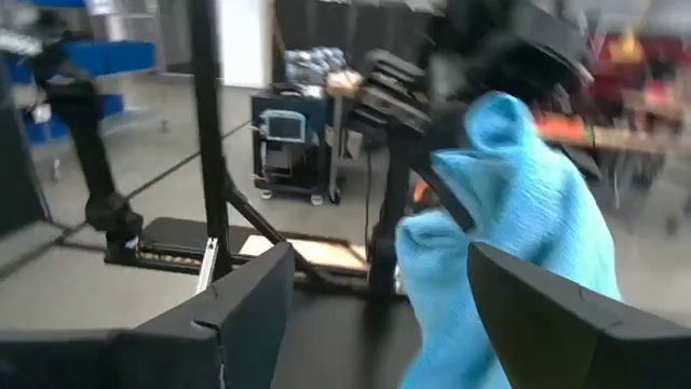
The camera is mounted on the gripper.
- the blue towel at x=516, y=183 separation from fingertips: 0.120m
